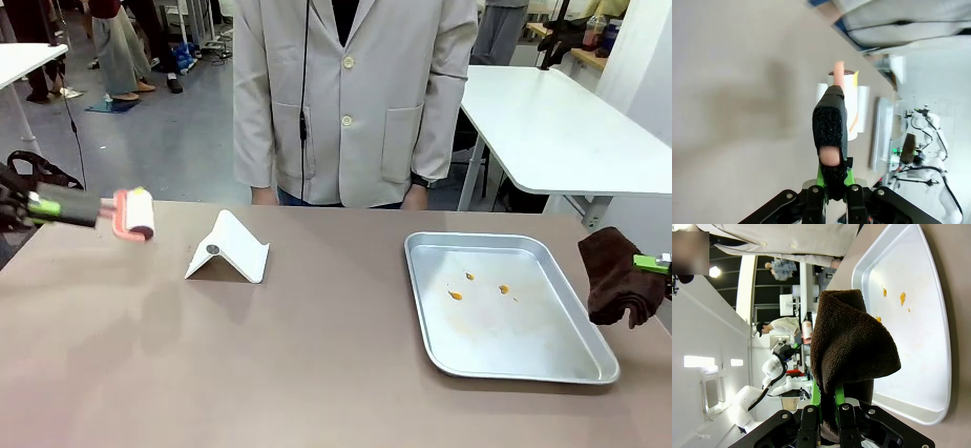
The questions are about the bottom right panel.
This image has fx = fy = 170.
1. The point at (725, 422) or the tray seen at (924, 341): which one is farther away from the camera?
the point at (725, 422)
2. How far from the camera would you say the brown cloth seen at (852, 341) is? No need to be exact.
11 centimeters
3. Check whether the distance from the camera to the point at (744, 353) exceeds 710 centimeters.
no
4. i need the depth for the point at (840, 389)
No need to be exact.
12 centimeters
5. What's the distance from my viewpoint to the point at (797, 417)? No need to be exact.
10 centimeters
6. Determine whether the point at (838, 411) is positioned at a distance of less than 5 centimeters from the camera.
no
